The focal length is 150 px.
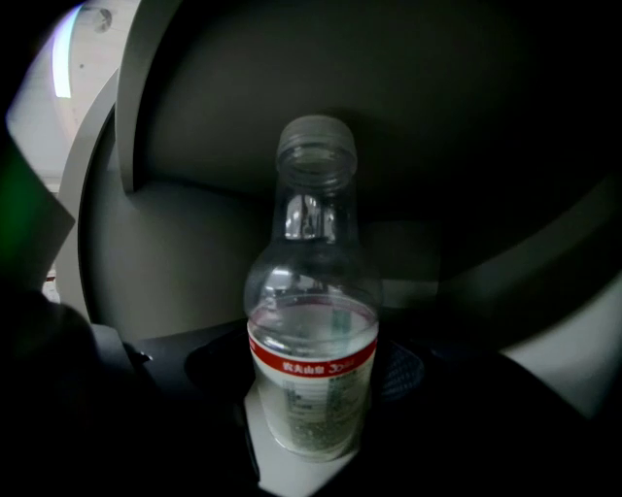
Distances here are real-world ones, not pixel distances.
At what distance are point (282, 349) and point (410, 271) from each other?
29.7 cm

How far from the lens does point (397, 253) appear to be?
0.278 meters

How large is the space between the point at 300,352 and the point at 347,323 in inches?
0.88

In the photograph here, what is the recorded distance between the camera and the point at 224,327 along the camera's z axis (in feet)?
0.203

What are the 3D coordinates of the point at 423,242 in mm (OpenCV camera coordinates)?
(214, -15, 251)

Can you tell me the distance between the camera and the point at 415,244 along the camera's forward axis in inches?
10.20

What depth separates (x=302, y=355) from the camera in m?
0.051

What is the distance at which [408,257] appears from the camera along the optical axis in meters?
0.267

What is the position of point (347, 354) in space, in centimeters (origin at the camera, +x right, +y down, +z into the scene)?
(1.4, 4.4, 5.3)

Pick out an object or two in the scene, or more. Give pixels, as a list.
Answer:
- clear plastic bottle (313, 321)

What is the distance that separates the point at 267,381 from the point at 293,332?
35 mm

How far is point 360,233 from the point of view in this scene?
317 millimetres

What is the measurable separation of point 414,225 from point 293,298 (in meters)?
0.296

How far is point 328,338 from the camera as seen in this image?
2.09 inches

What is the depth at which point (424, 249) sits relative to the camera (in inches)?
9.85
